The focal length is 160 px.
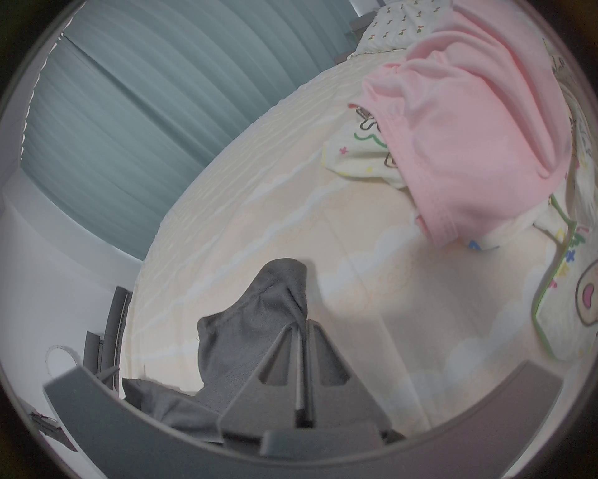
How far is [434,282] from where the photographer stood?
0.068m

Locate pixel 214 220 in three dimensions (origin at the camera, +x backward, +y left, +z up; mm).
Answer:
(-274, 154, 35)

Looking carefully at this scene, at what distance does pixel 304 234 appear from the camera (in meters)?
0.136

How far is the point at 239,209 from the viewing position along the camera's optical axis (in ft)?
0.754

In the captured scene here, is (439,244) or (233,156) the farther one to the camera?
(233,156)

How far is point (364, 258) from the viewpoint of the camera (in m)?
0.097

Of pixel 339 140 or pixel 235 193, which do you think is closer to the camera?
pixel 339 140

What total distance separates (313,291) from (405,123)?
124 millimetres

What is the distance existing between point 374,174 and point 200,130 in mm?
1374

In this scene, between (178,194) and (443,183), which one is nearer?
(443,183)

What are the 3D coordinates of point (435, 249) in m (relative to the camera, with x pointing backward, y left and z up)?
(-0.074, -0.077, -0.005)

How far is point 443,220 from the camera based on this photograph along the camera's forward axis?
62 millimetres

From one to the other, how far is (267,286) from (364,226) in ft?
0.273

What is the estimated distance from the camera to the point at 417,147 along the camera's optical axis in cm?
7.0

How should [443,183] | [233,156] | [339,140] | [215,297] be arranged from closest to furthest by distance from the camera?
[443,183] → [339,140] → [215,297] → [233,156]

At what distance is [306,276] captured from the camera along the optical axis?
112 mm

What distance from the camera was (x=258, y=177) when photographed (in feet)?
0.822

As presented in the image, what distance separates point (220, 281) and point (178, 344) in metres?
0.122

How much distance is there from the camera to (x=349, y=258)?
0.339 ft

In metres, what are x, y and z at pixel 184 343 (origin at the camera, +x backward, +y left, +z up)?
(-0.160, 0.149, -0.134)

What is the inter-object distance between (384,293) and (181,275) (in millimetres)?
322

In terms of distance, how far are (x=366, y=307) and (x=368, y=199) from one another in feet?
0.253

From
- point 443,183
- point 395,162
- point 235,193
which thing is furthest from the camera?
point 235,193
